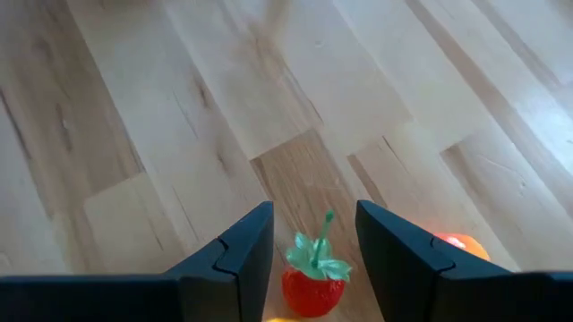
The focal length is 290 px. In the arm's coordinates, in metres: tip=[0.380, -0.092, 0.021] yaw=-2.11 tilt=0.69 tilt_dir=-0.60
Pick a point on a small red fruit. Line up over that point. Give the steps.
Small red fruit: pixel (312, 284)
Spot straight below the gripper: (312, 218)
Gap right in the picture ~ -0.002 m
Gap up in the picture ~ -0.027 m
Picture right, in the arm's axes = (cos(yaw), sin(yaw)) = (cos(-2.11), sin(-2.11)) = (-0.513, -0.858)
Picture up, in the arm's axes = (-sin(yaw), cos(yaw)) = (0.858, -0.513)
Move = gap right * picture right + gap up * picture up = -0.002 * (-0.513, -0.858) + (-0.027) * (0.858, -0.513) = (-0.022, 0.016) m
New position = tip + move = (0.380, -0.092) + (-0.022, 0.016) = (0.358, -0.076) m
Distance to move = sqrt((-0.022)**2 + 0.016**2) = 0.027 m
Lined up before moving (within 0.02 m)? 0.027 >= 0.02, so no
